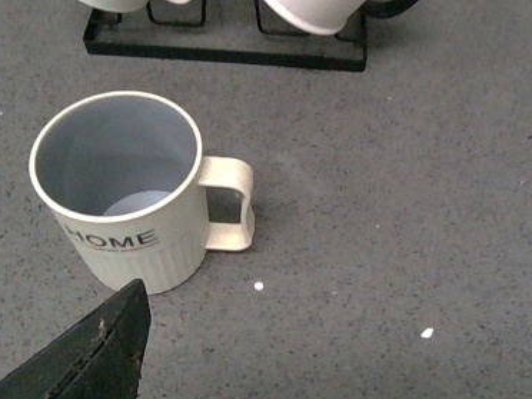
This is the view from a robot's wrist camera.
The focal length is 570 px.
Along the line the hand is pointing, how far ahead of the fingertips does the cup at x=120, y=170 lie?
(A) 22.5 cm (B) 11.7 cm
A
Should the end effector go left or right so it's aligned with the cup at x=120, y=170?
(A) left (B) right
A
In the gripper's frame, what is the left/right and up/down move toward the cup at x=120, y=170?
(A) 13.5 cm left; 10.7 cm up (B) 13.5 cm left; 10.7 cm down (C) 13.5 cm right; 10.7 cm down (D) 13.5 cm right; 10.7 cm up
B
